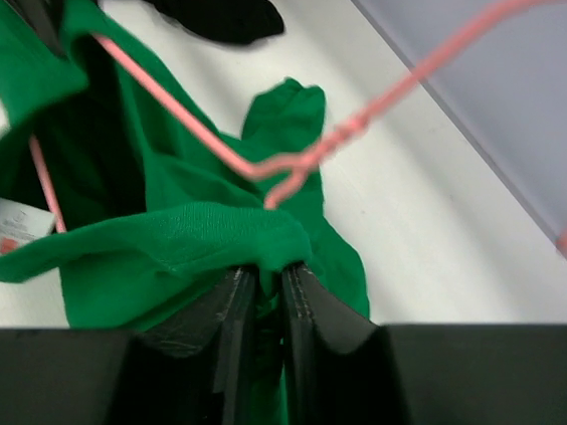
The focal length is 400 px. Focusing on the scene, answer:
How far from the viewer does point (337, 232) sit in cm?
42.9

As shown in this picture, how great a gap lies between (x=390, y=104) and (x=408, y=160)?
0.085m

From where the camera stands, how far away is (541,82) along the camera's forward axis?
1.603 feet

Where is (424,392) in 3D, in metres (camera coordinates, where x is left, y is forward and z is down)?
(-0.013, 0.038, 0.017)

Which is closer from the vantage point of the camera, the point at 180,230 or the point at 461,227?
the point at 180,230

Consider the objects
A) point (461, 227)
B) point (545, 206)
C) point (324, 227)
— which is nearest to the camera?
point (324, 227)

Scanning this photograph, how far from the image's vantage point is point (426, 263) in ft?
1.501

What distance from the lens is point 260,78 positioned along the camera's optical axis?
0.503 meters

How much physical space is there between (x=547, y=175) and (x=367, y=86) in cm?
26.3

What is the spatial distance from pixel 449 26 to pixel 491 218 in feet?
0.883

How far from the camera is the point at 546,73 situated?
480mm

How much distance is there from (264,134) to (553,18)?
13.80 inches

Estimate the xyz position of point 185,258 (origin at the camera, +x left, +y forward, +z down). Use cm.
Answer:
(3.1, 12.5, 1.5)

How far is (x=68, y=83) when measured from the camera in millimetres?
169

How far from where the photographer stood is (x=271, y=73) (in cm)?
51.2

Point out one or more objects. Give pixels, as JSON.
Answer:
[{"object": "pink hanger", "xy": [253, 171]}]

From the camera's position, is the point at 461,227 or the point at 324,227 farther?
the point at 461,227

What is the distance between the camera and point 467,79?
56.1 cm
